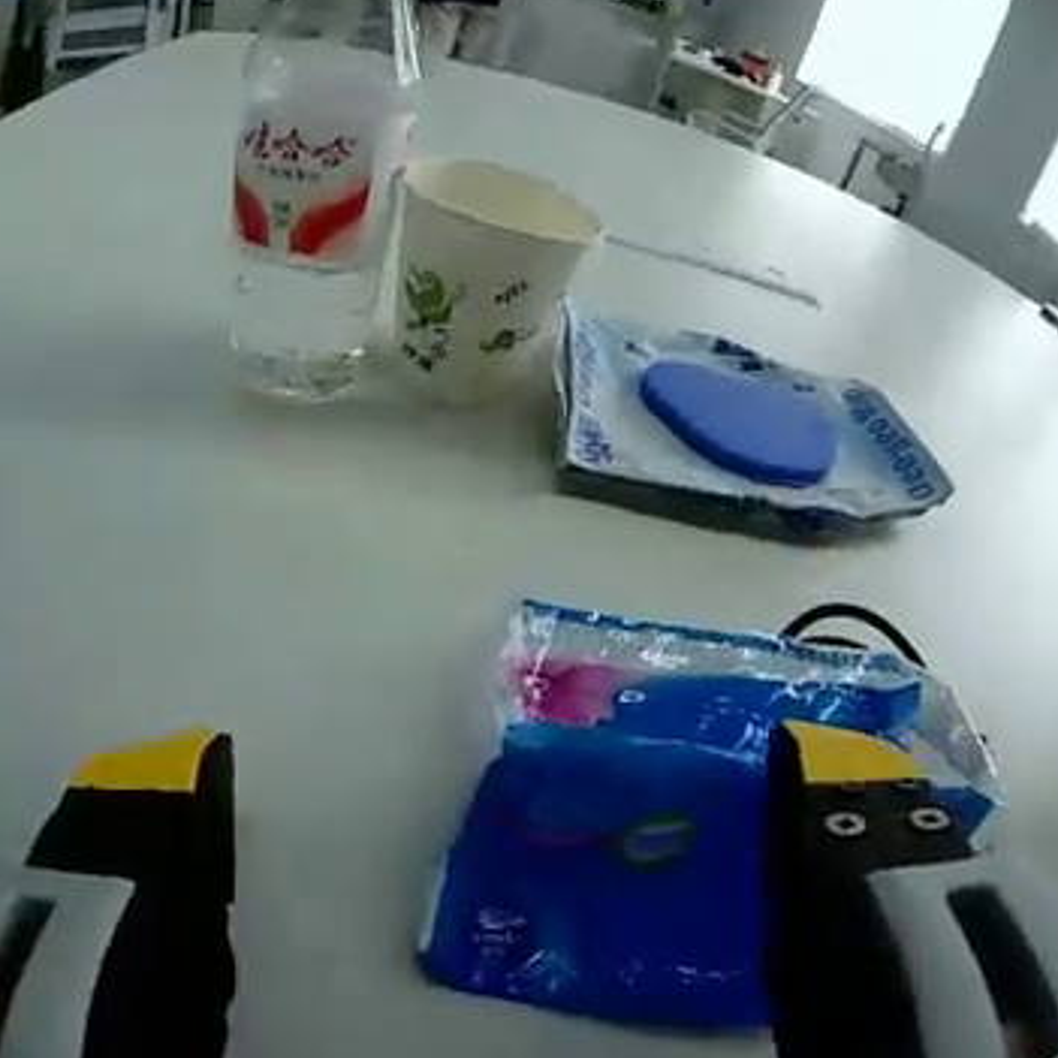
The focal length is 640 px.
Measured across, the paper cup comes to 2.3 in.
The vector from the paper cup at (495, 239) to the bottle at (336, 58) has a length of 3.0 in.
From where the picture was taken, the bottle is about 5.9 in away.
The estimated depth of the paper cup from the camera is 7.7 in.
